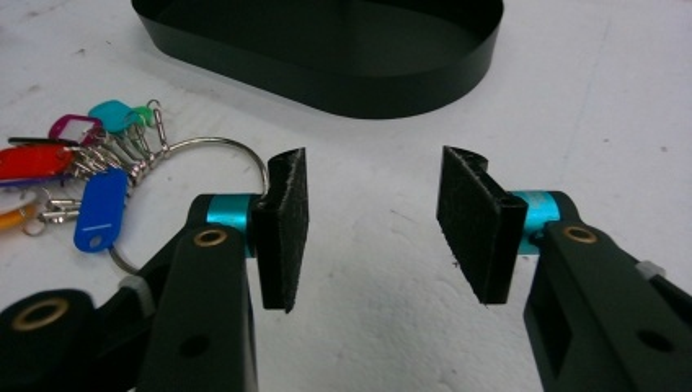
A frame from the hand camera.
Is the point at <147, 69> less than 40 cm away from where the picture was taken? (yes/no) Yes
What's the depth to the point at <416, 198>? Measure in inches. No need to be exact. Roughly 7 in.
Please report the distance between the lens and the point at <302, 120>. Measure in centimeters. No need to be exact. 22 cm.
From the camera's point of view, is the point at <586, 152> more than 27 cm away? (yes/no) No
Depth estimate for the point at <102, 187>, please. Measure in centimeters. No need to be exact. Looks like 18 cm.
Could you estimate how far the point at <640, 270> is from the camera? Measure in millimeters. Estimated at 69 mm.
